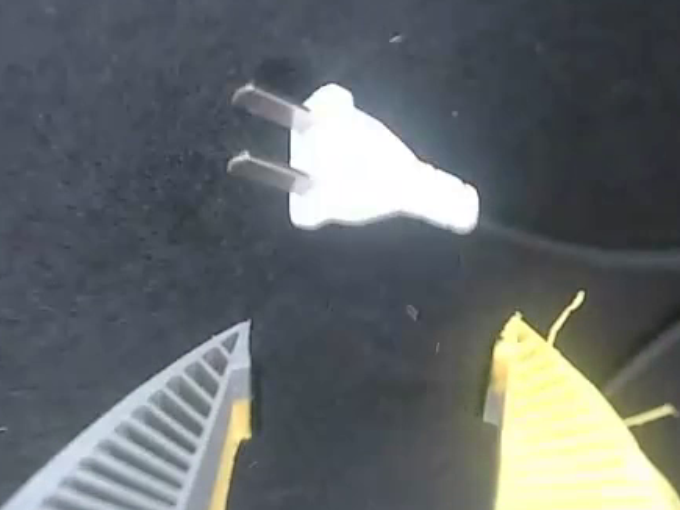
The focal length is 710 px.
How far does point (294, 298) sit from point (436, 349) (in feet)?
0.120

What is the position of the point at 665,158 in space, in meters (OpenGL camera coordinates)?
(0.064, 0.019, -0.142)

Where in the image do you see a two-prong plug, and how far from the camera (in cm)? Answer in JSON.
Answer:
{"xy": [360, 179], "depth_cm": 13.4}

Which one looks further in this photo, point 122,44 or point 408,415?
point 408,415

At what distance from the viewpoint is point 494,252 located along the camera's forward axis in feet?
0.499

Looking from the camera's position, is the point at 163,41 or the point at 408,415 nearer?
the point at 163,41

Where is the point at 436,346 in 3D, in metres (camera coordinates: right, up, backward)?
(0.023, -0.021, -0.166)

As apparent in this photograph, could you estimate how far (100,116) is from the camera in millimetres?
131

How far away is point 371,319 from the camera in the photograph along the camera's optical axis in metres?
0.161

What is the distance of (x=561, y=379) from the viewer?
0.358ft

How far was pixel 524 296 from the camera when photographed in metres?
0.159

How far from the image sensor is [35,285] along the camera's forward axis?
0.151 m

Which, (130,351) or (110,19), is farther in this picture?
(130,351)

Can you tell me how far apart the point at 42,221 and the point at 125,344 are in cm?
3.5

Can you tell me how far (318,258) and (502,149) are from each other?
44mm

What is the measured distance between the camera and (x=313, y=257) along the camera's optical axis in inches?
5.93

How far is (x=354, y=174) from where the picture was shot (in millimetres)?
133

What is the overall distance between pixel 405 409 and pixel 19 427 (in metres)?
0.095
